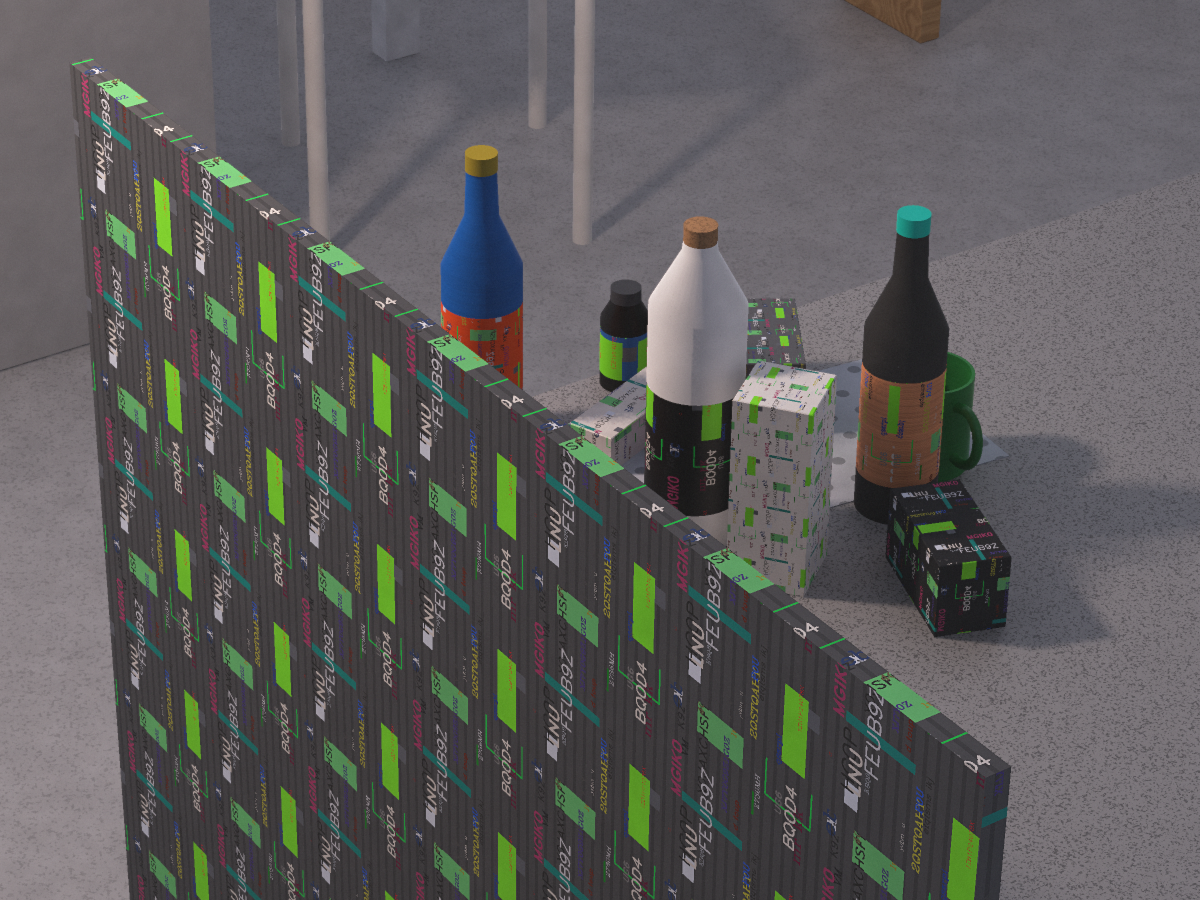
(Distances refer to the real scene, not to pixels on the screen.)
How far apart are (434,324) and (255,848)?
2.345 ft

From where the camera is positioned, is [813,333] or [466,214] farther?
[813,333]

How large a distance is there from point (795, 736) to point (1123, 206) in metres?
1.60

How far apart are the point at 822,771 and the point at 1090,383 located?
1247mm

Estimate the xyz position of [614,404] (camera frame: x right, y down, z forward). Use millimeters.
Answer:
(14, -43, 3322)

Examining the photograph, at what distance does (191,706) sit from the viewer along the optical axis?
3.14 meters

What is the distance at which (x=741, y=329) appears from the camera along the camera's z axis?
3079 millimetres

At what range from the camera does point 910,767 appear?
7.178 feet

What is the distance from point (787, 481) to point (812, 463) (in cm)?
2.8

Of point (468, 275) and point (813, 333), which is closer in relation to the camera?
point (468, 275)

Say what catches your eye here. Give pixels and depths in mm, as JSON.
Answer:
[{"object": "bottle", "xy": [694, 378], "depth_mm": 3081}]

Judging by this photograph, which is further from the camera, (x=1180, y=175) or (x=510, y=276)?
(x=1180, y=175)

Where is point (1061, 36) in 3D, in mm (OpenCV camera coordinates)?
(748, -671, 5733)

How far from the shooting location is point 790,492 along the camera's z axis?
3.07m

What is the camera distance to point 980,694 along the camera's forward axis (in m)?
3.00

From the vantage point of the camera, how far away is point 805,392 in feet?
10.02

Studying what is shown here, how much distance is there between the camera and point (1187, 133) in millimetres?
5438

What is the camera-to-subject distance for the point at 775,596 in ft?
7.50
